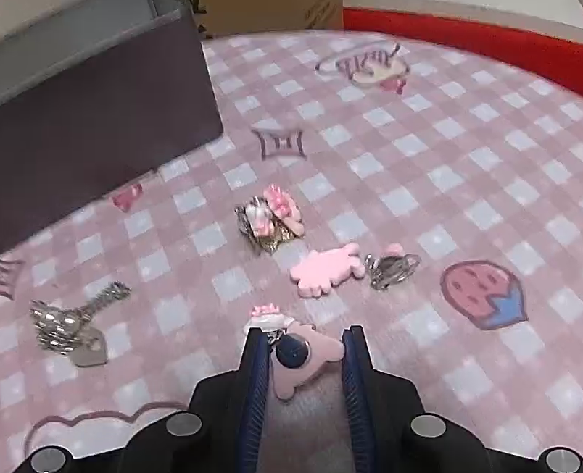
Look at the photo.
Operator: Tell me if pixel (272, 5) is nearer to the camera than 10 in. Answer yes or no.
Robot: no
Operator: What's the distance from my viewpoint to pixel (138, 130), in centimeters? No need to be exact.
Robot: about 19 cm
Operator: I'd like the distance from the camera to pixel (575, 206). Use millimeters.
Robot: about 162 mm
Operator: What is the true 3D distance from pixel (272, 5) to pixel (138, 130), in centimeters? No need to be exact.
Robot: about 66 cm
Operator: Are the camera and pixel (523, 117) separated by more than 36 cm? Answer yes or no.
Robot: no
